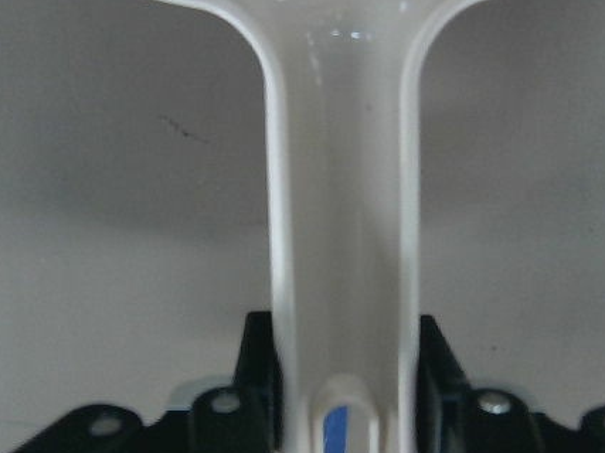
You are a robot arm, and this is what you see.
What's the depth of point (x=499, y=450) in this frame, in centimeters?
Maybe 9.7 cm.
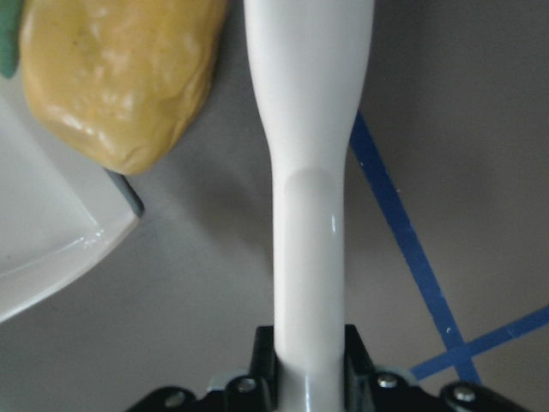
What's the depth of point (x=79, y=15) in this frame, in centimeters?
Maybe 13.1 cm.
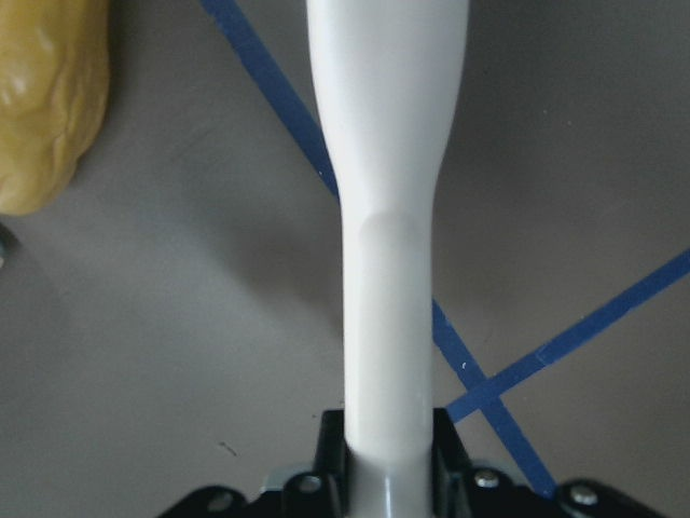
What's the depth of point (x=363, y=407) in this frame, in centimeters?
Maybe 12.8 cm.
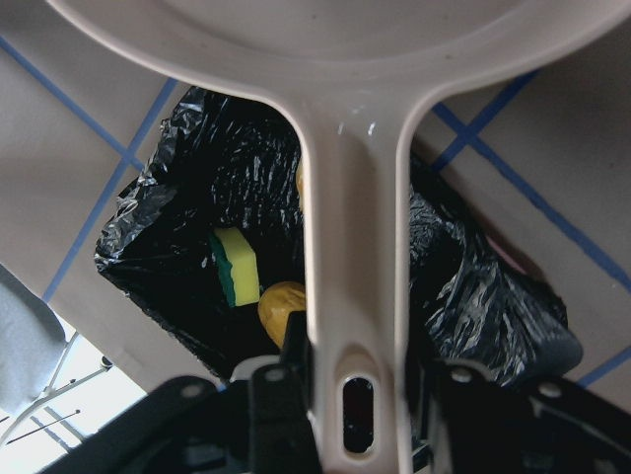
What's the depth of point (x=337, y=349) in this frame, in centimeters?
Maybe 14.1 cm.
